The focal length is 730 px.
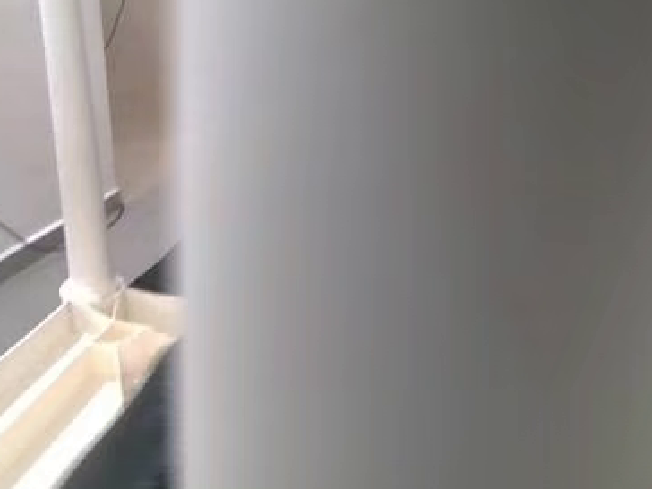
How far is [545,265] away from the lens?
0.193ft

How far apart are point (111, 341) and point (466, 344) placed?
0.63 metres

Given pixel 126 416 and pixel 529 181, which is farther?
pixel 126 416

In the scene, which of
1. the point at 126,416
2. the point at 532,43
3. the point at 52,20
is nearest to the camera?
the point at 532,43

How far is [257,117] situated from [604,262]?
0.103ft

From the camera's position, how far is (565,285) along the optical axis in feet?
0.20

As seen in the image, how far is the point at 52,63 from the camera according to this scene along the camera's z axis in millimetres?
582

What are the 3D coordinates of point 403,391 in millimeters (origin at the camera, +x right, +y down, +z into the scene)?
(7, 13, 64)

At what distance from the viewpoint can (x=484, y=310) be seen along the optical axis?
0.06 meters

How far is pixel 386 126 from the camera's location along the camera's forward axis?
58 mm

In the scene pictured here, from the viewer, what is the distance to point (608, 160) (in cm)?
5.6

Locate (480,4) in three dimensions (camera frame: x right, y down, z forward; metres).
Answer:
(0.012, -0.018, 0.054)

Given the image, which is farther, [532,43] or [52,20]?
[52,20]

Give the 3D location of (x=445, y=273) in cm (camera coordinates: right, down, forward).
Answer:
(1.0, 0.2, 6.0)

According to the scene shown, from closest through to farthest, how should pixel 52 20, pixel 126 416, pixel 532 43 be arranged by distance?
pixel 532 43 → pixel 126 416 → pixel 52 20

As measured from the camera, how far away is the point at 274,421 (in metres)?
0.07

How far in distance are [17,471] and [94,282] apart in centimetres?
18.4

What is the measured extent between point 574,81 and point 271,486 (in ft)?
0.15

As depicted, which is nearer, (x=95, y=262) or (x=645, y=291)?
(x=645, y=291)

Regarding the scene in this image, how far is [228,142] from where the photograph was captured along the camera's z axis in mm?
64

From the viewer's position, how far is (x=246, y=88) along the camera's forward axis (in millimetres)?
62
